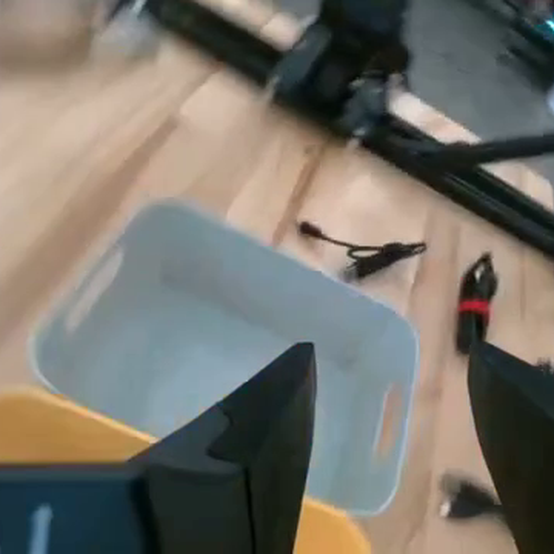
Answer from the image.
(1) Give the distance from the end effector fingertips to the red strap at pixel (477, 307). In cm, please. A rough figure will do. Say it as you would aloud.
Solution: thirty-eight centimetres
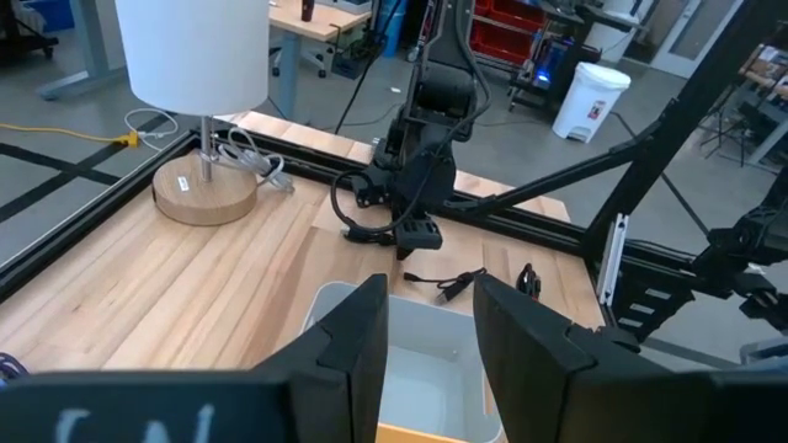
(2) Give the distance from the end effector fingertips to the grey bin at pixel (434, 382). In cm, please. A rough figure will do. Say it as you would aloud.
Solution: thirty-eight centimetres
